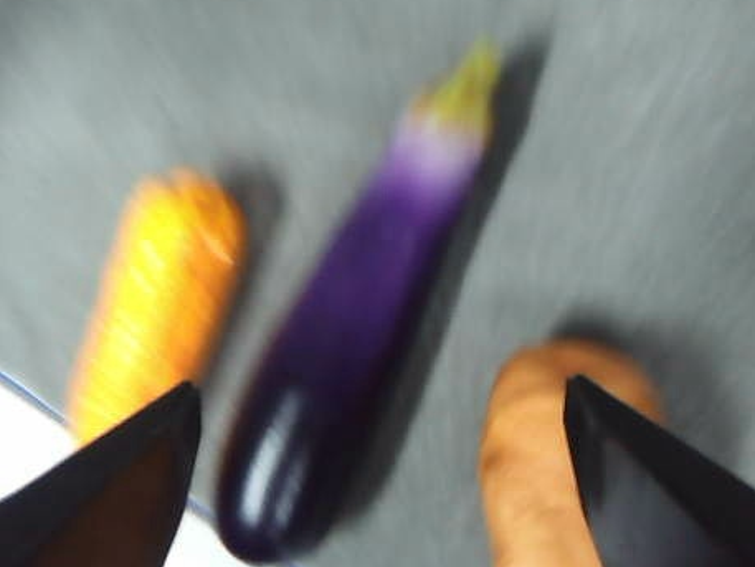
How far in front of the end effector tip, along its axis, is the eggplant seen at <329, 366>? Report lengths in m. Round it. Approx. 0.11 m
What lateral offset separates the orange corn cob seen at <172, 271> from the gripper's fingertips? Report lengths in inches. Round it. Left 3 in
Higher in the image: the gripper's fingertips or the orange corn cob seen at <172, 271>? The orange corn cob seen at <172, 271>
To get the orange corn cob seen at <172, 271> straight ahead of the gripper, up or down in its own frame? Down
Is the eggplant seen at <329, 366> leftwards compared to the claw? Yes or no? Yes
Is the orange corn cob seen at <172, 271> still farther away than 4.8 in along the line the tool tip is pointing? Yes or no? Yes
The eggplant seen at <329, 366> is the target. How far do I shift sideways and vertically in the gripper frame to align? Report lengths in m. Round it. Left 0.02 m / down 0.06 m
